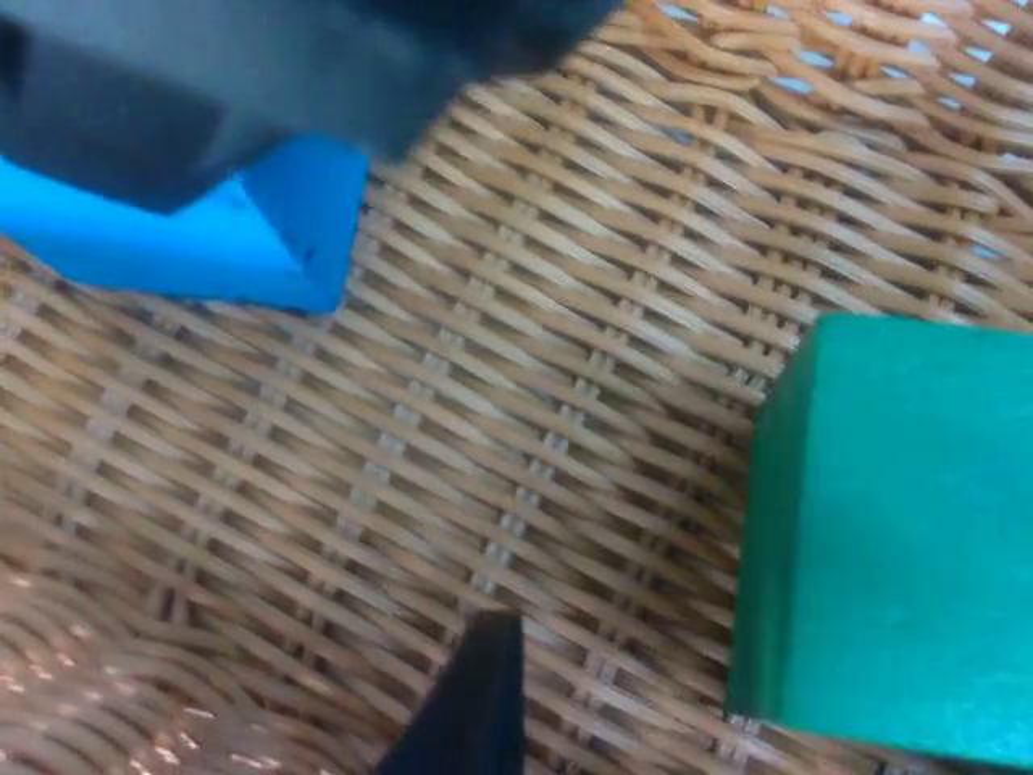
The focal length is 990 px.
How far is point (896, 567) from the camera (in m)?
0.112
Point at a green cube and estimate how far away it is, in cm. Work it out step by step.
Location: (883, 617)
Edge pixels: (878, 743), (920, 322)
Size in the image = sqrt((920 - 878)^2 + (743 - 322)^2) = 423 px
Real size ≈ 4.8 cm
Depth = focal length * real size / size in the image = 990 * 4.8 / 423 = 11.2 cm
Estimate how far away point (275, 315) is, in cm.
18.1
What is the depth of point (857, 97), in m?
0.177
